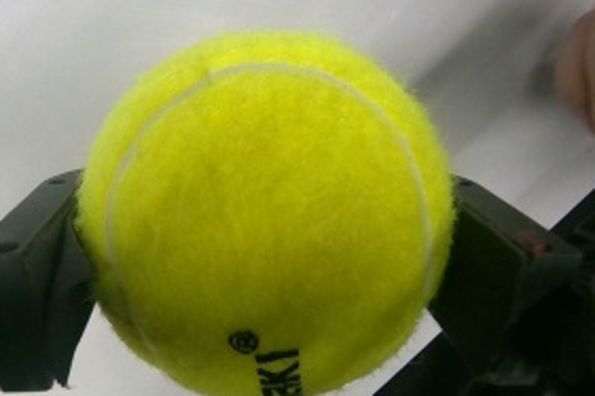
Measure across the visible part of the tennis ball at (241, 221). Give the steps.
True size: about 6.8 cm
Edges: (94, 262), (447, 166)
Size in the image = sqrt((447 - 94)^2 + (262 - 166)^2) = 366 px
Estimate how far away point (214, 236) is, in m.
0.077
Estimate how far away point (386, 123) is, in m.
0.078
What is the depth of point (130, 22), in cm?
16.7
